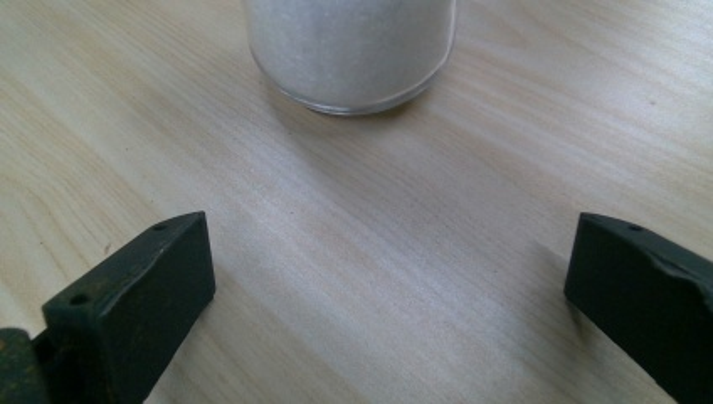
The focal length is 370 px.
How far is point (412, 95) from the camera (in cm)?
15.0
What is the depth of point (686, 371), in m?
0.065
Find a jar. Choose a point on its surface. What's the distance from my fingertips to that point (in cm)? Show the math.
Where the fingertips would meet: at (384, 223), depth ≈ 11.2 cm
Jar: at (350, 54), depth ≈ 12.7 cm
Ahead = object depth − fingertip depth = 12.7 − 11.2 = 1.5 cm
Right of the fingertips ≈ -1.1 cm
Down from the fingertips ≈ -5.8 cm
Total distance = √(ahead² + right² + down²) = √(1.5² + (-1.1)² + (-5.8)²) = 6.1 cm
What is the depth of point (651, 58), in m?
0.176
